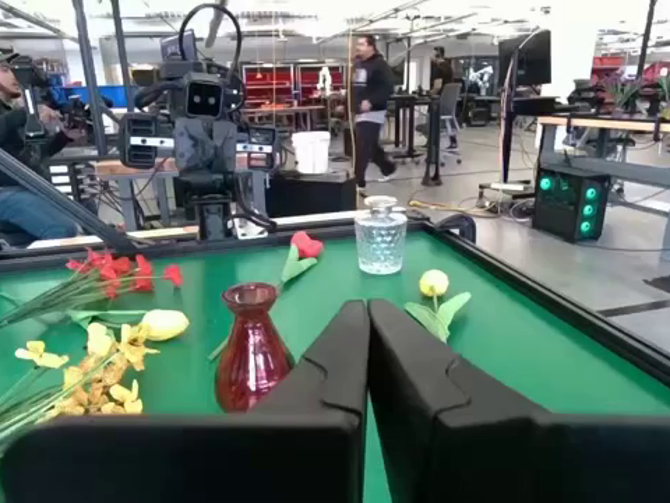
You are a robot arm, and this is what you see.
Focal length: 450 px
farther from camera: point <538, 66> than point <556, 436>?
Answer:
Yes
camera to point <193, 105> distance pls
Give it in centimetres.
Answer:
~53.4 centimetres
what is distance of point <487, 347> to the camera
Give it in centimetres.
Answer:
~44.9 centimetres
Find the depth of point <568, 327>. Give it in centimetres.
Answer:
~48.2 centimetres
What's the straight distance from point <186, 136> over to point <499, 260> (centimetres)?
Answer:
~44.4 centimetres
